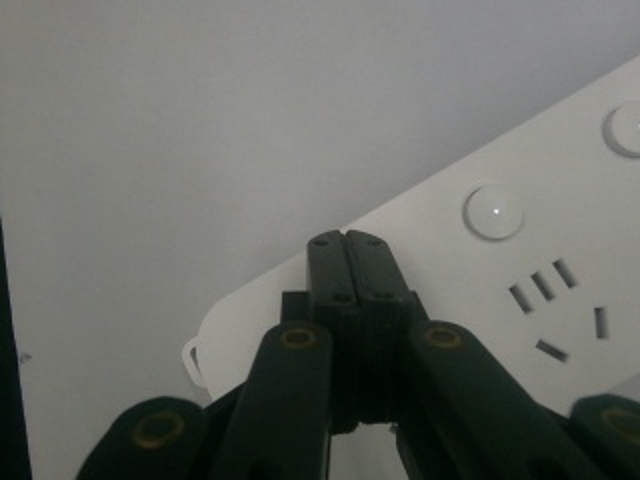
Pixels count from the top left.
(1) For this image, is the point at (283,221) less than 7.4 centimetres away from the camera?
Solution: no
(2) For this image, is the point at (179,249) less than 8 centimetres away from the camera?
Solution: no
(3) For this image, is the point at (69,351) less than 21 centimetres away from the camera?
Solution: yes
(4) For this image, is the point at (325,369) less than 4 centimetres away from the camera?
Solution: no
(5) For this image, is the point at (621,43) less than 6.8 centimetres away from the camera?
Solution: no
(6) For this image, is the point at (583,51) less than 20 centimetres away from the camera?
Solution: yes
